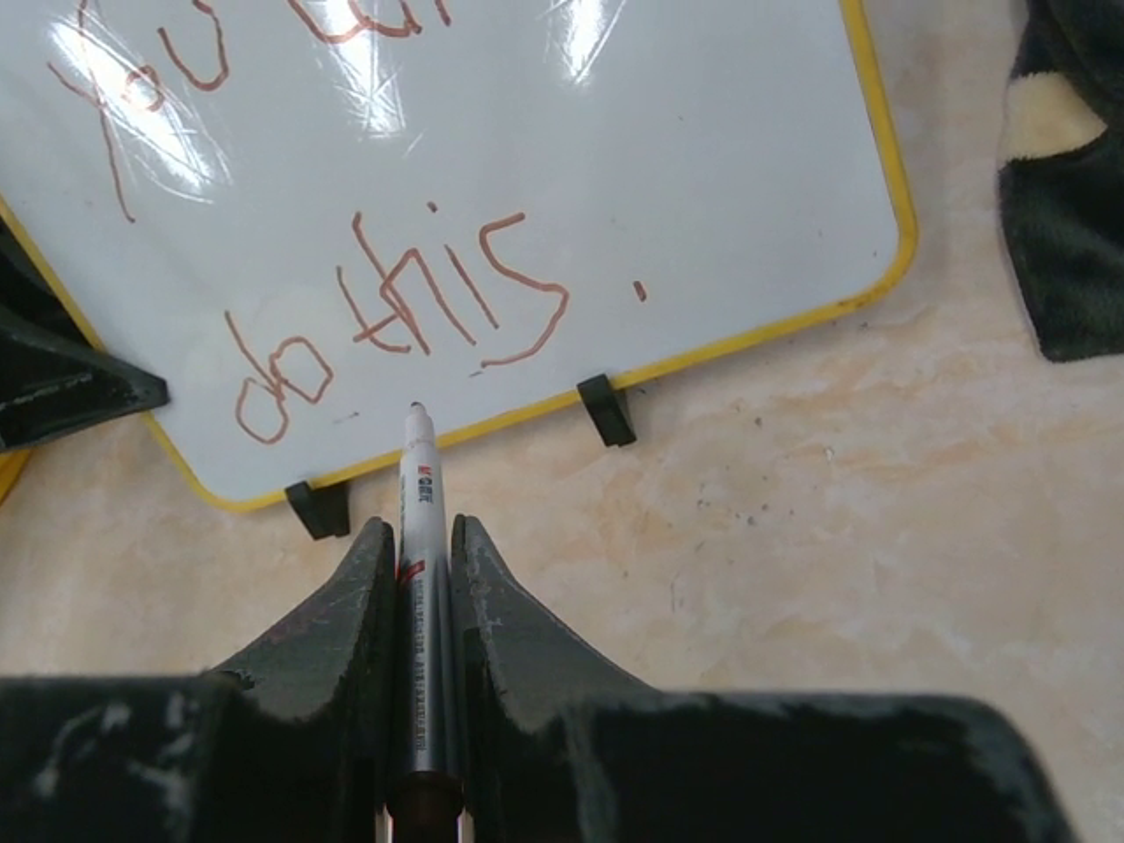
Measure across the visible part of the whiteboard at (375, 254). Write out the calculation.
Real size ≈ 36.8 cm
Edge pixels: (34, 254), (907, 254)
Size in pixels = 907 - 34 = 873 px
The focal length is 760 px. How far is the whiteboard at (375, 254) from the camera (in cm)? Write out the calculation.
Depth = focal length × real size / size in pixels = 760 × 36.8 / 873 = 32.0 cm
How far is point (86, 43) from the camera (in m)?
0.299
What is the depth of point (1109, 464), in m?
0.253
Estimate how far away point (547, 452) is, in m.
0.357
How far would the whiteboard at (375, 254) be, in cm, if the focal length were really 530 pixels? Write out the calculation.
Depth = focal length × real size / size in pixels = 530 × 36.8 / 873 = 22.3 cm
